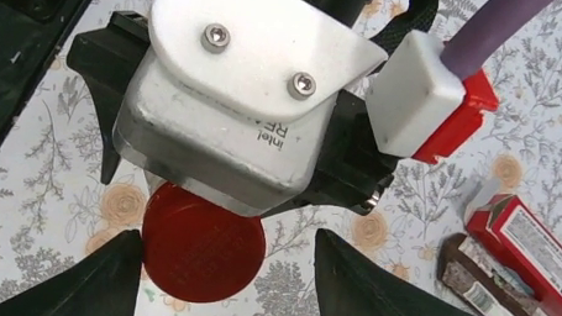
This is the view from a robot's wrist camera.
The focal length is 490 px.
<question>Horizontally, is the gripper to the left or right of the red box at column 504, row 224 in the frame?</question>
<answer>Left</answer>
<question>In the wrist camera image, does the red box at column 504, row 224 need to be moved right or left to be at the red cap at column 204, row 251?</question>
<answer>Left</answer>
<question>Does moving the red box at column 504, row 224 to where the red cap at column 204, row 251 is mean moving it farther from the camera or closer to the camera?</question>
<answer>Closer</answer>
